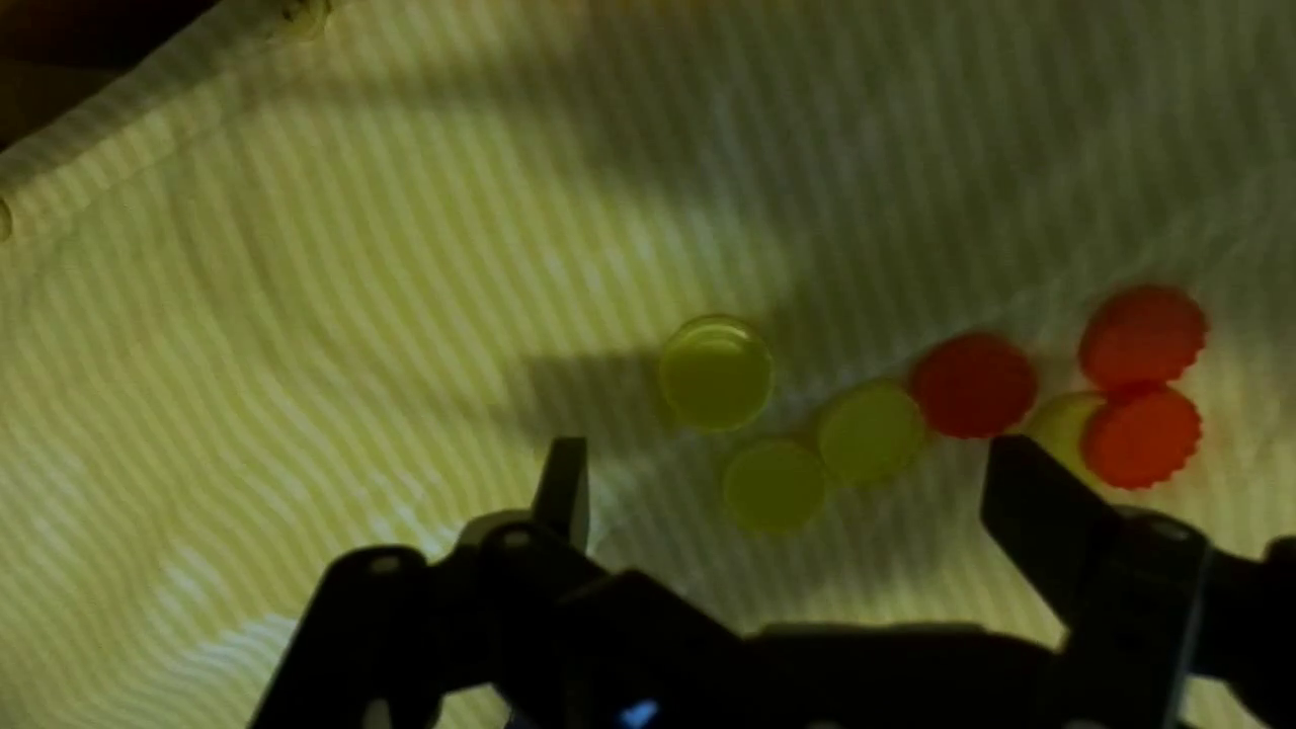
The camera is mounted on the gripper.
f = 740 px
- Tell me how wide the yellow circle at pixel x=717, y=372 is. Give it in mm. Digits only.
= 31
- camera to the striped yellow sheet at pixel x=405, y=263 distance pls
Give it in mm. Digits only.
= 203
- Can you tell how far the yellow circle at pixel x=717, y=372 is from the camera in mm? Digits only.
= 205
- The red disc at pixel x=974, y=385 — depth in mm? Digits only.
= 206
